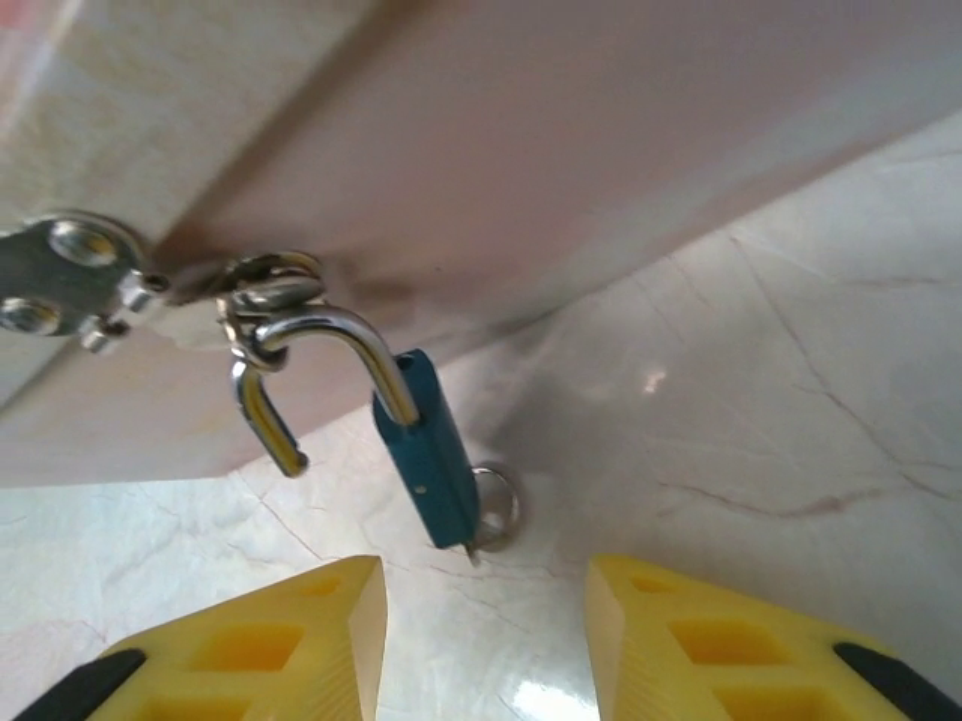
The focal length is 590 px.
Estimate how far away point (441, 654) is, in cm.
12.0
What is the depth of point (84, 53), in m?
0.045
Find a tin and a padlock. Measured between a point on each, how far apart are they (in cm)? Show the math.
Tin: pixel (602, 135), depth ~ 7.3 cm
Padlock: pixel (427, 449), depth ~ 9.3 cm
Difference across the image ~ 4.8 cm
Depth difference = 9.3 - 7.3 = 2.0 cm
Distance = sqrt(difference across the image**2 + depth difference**2) = sqrt(4.8**2 + 2.0**2) = 5.2 cm
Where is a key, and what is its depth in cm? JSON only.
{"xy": [495, 511], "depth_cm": 11.6}
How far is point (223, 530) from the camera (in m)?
0.176
